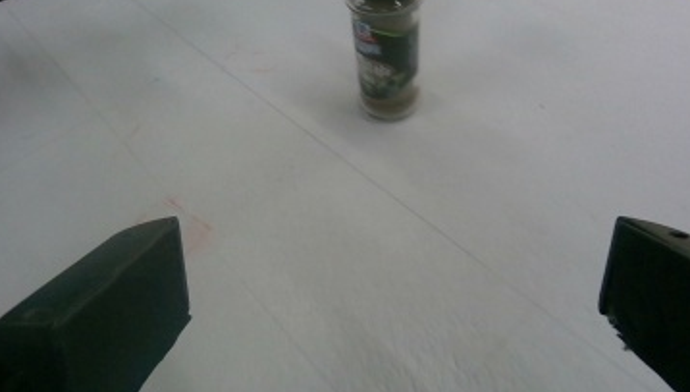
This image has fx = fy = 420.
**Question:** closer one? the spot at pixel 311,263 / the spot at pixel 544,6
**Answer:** spot at pixel 311,263

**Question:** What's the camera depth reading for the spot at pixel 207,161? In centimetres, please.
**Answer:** 27.2

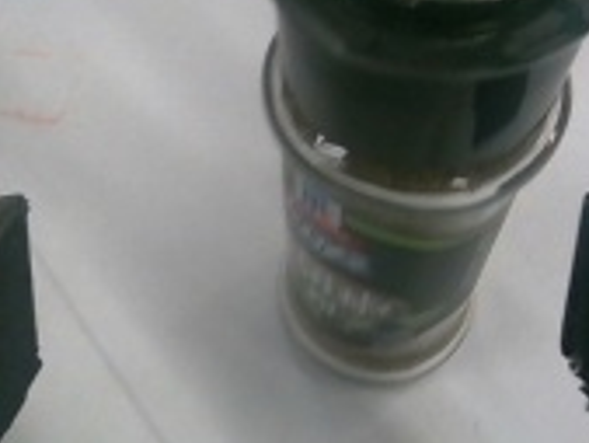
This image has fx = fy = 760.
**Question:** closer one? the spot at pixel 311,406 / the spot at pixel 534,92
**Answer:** spot at pixel 534,92

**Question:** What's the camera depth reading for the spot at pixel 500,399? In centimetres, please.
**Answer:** 16.2

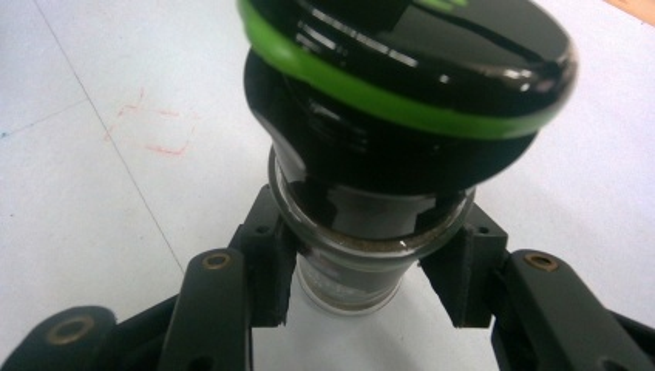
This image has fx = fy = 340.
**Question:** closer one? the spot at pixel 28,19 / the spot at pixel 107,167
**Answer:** spot at pixel 107,167

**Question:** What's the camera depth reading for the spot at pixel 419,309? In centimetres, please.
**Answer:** 12.8

